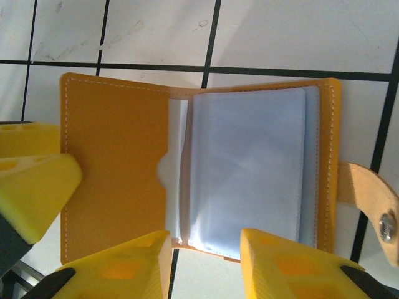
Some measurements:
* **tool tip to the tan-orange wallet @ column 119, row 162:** 7 cm.
